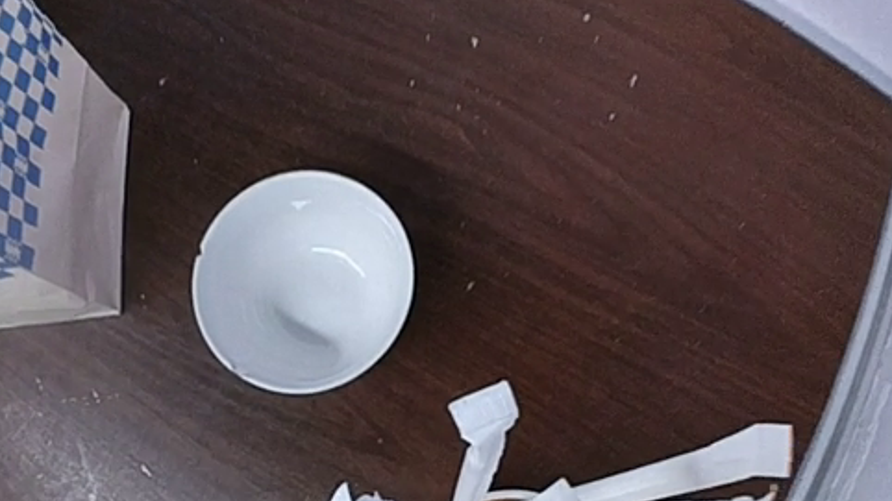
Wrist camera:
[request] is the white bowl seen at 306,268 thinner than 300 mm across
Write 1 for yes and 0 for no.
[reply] 1
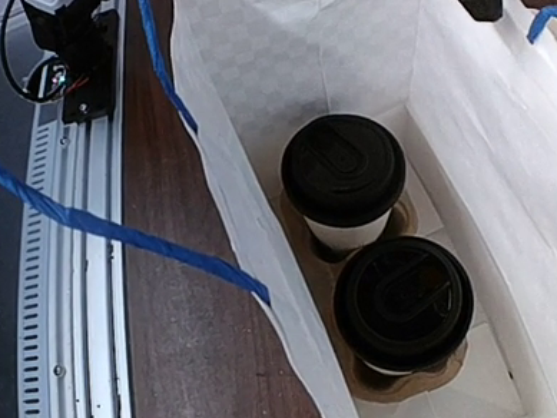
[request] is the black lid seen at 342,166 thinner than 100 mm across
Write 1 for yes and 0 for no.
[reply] 1
